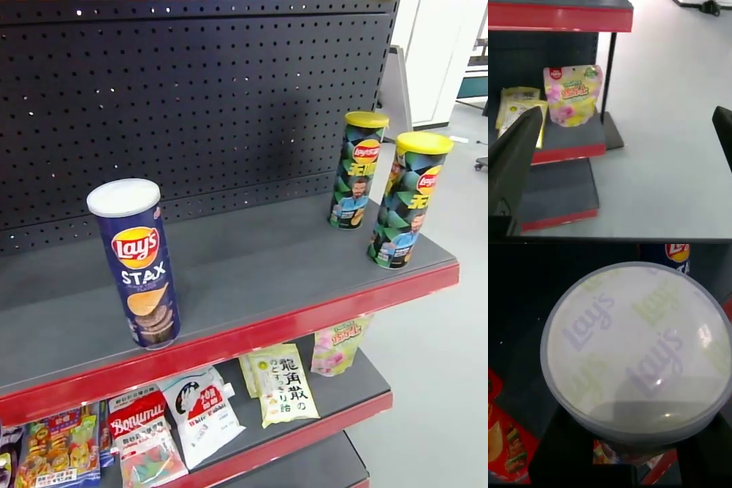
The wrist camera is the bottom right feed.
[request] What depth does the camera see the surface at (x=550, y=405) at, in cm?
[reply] 34.9 cm
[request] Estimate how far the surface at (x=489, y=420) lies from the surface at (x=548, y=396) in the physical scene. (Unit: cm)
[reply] 15.0 cm
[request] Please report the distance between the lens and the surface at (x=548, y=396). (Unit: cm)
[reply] 36.1 cm
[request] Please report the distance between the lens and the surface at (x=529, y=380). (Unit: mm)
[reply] 401 mm
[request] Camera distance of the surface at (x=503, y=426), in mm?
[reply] 231 mm
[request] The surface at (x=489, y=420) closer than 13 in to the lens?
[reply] yes
